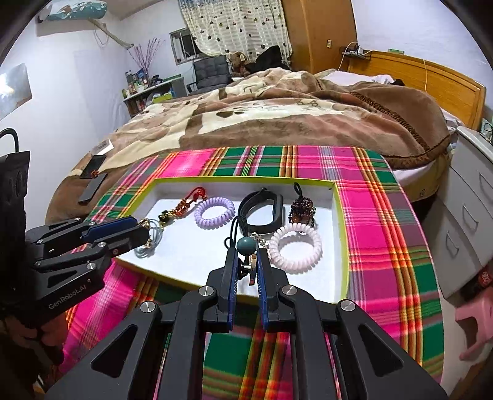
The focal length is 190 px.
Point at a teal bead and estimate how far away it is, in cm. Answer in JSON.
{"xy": [247, 245], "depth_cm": 12.1}
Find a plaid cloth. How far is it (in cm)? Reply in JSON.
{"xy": [393, 282], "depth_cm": 14.0}
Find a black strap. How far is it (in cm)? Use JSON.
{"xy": [257, 198], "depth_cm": 24.5}
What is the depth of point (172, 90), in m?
1.886
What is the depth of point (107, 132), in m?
1.586
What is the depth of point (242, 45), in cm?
178.3
